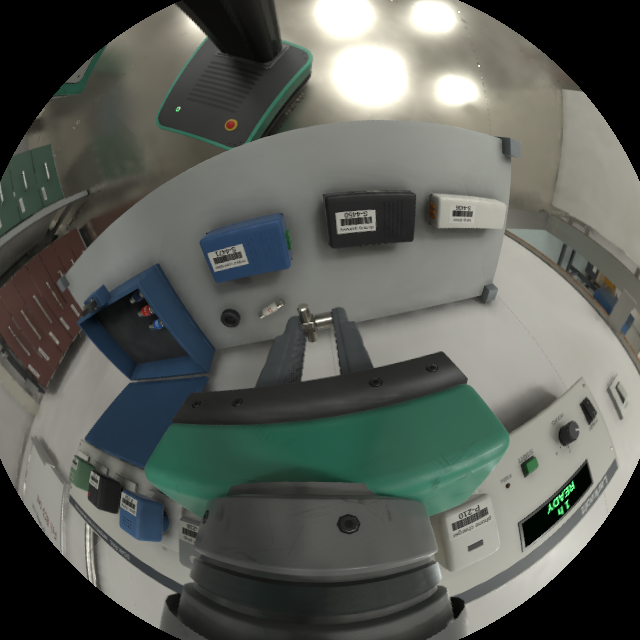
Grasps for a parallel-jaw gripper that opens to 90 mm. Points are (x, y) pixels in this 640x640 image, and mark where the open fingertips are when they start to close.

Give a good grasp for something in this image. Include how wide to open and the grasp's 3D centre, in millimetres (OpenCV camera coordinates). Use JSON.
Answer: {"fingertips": [[217, 310], [246, 321]], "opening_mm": 57, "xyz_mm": [-159, -7, 355]}

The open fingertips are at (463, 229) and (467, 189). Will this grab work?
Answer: Yes

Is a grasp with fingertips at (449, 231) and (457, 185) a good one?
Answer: Yes

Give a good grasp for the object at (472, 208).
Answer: [[462, 229], [465, 188]]

